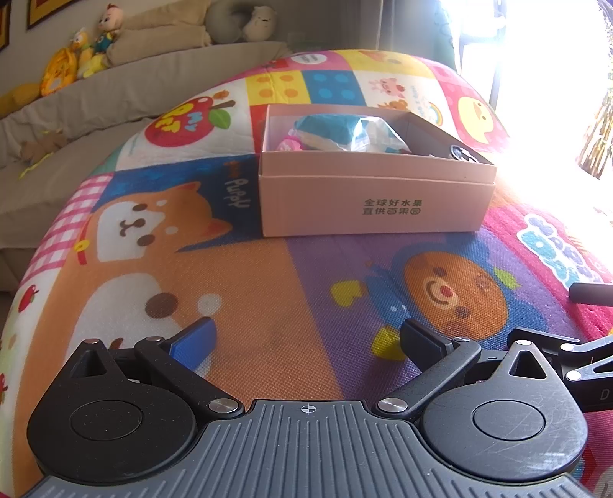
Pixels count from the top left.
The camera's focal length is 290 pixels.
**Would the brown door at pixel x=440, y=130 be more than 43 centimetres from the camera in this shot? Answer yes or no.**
can't see any brown door

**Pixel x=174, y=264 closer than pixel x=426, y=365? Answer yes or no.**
no

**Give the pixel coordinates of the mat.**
x=238, y=291

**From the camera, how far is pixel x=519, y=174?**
~38.3 centimetres

